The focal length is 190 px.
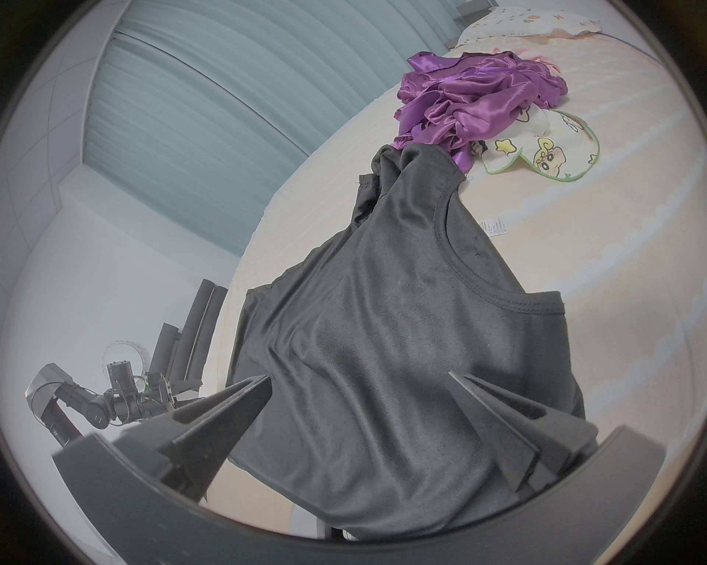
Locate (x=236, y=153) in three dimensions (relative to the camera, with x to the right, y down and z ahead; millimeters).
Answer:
(-977, -1091, 1252)

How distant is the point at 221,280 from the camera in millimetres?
2024

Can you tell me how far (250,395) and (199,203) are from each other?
92.80 inches

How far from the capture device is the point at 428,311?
0.489 feet

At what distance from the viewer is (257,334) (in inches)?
13.83

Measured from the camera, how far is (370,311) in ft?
0.617

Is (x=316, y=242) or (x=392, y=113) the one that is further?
(x=392, y=113)

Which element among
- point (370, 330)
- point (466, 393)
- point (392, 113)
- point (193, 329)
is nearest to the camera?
point (466, 393)

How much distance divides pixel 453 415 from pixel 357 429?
8.4 cm

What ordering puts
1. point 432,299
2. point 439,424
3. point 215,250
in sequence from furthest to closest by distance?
point 215,250 → point 432,299 → point 439,424

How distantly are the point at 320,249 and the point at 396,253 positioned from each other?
0.156m

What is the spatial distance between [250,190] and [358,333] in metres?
1.924

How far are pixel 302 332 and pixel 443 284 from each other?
7.57 inches

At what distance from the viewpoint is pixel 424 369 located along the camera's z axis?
0.130 m

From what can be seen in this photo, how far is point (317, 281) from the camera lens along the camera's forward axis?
287 millimetres

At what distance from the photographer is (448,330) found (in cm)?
13.1

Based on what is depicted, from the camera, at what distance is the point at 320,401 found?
18.2 centimetres

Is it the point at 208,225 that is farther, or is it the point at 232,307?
the point at 208,225

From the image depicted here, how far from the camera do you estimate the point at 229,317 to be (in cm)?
59.7

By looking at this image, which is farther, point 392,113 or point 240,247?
point 240,247

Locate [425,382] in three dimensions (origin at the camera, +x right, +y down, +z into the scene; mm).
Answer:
(53, 72, 124)

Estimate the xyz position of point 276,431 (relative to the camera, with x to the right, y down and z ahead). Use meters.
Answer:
(-0.102, 0.199, 0.206)

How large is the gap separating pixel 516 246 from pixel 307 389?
25.3cm
